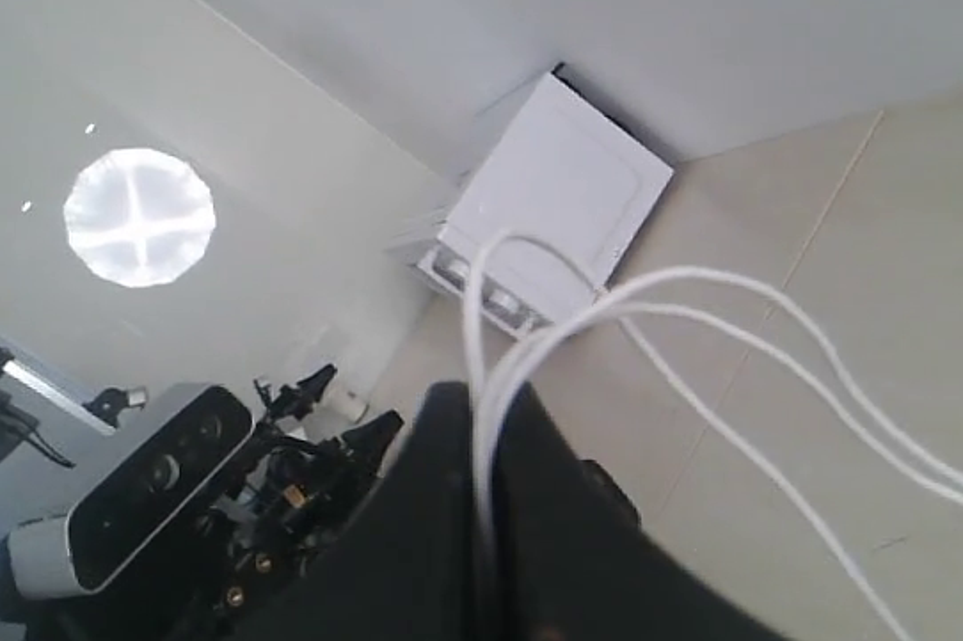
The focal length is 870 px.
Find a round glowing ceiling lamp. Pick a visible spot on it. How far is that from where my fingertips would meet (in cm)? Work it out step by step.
Where the fingertips would meet: pixel (476, 447), depth ≈ 12.0 cm
Round glowing ceiling lamp: pixel (139, 213), depth ≈ 211.9 cm
Forward = object depth - fingertip depth = 211.9 - 12.0 = 199.9 cm
Right of the fingertips ≈ -78.7 cm
Down from the fingertips ≈ -0.3 cm
Straight-line distance = sqrt(forward^2 + right^2 + down^2) = sqrt(199.9^2 + (-78.7)^2 + (-0.3)^2) = 214.8 cm
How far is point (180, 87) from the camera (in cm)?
213.9
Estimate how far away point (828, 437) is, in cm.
71.8
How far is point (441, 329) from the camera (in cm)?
196.8
